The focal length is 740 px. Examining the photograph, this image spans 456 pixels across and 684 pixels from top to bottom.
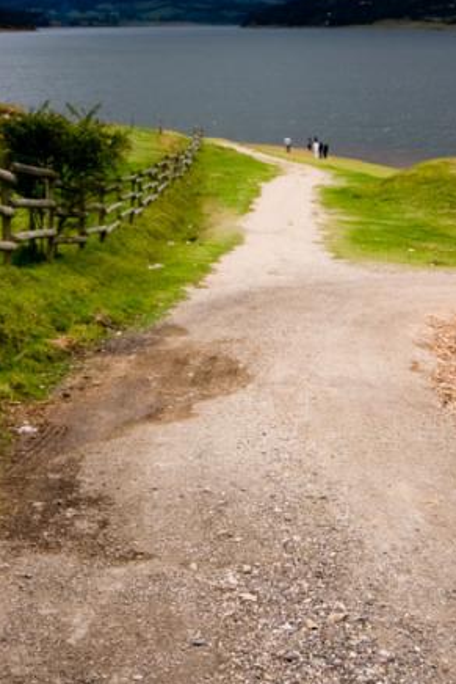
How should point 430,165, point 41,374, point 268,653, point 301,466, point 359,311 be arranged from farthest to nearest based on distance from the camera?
point 430,165, point 359,311, point 41,374, point 301,466, point 268,653

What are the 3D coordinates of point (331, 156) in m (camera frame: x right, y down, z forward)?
(9.88, -17.72, 70.25)

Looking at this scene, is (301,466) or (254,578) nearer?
(254,578)

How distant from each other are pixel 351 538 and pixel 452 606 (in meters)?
1.26

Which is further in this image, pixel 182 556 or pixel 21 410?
pixel 21 410

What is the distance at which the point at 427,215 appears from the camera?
1309 inches

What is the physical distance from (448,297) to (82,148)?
9.48 metres

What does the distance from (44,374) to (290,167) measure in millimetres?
41165

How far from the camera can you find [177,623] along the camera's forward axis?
19.7 feet

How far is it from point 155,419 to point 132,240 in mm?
12334

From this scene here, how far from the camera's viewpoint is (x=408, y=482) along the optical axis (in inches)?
342

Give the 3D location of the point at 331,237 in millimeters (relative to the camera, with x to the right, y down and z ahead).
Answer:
(3700, -3726, 26310)

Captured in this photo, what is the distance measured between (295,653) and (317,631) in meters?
0.33

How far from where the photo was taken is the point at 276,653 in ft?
18.8

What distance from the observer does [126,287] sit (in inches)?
679

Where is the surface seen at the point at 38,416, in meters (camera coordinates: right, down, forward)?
(-2.56, 1.00, 10.12)

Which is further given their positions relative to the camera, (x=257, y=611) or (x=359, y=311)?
(x=359, y=311)

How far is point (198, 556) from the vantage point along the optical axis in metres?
6.98

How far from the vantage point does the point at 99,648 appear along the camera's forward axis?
5719mm

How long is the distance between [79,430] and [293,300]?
8.37 meters

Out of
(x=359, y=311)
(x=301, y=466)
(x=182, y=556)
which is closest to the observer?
(x=182, y=556)

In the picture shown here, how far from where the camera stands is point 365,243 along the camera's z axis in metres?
25.5

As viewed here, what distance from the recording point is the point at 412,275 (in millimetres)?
20561
